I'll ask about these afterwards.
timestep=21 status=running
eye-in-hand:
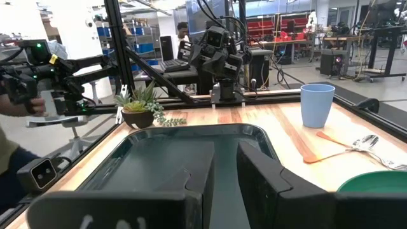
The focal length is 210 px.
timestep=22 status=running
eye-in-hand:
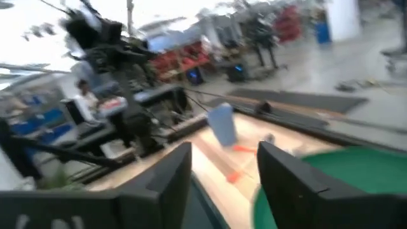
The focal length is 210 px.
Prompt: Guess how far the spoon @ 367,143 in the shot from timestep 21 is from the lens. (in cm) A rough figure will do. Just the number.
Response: 43

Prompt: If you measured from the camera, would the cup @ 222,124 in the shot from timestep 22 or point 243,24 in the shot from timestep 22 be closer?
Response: cup @ 222,124 in the shot from timestep 22

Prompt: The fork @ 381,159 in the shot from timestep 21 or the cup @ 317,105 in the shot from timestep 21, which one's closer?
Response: fork

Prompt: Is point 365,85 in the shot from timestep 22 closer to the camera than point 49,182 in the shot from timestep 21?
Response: No

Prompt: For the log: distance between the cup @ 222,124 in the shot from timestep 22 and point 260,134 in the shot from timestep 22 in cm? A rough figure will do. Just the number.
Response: 12

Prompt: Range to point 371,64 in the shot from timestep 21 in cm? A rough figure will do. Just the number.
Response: 383

